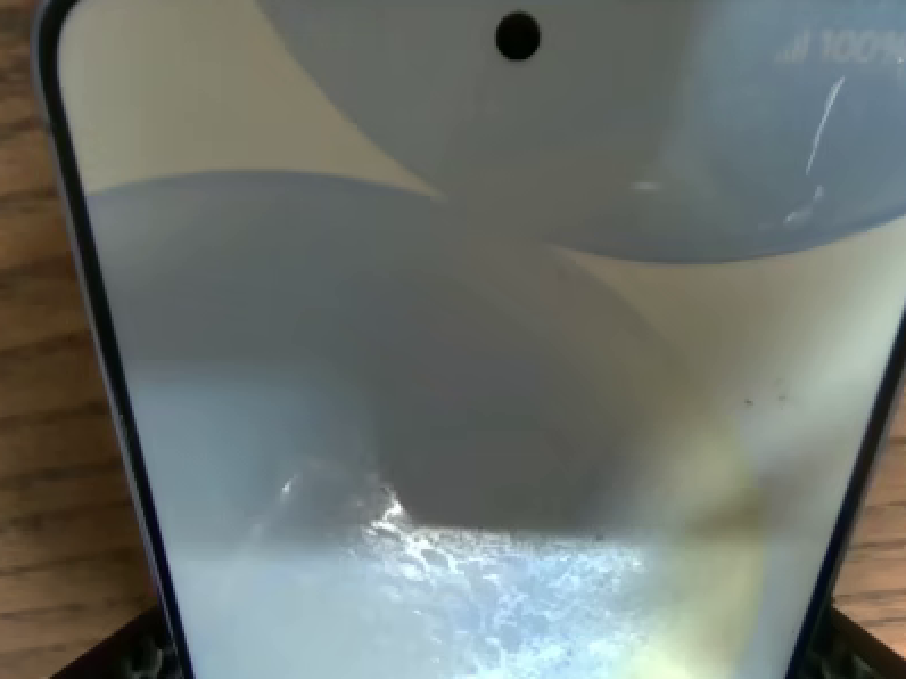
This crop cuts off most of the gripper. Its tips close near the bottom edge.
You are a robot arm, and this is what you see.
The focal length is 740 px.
Question: How far left/right must the TCP travel to sit in line with the phone @ (515, 226)? Roughly is fine.
Answer: Right by 5 mm

Question: i need the depth for the phone @ (515, 226)
Roughly is fine.
Answer: 62 mm

Question: In the image, to point at the phone @ (515, 226), up or down for the end effector?
Answer: Up

